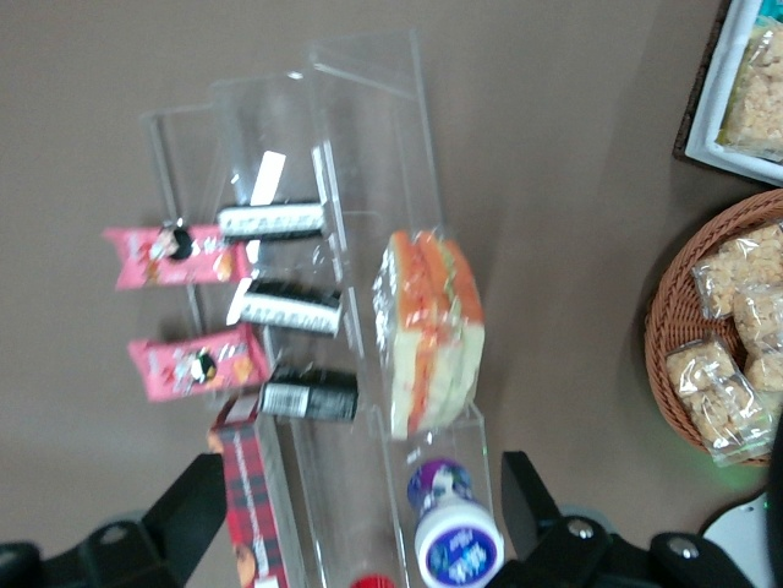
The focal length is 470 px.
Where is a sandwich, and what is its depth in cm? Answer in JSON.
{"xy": [433, 328], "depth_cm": 25.1}
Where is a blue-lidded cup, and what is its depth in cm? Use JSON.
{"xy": [456, 544], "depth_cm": 28.9}
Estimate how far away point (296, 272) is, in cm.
48.2
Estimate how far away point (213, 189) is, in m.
0.47
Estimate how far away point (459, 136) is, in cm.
48.1
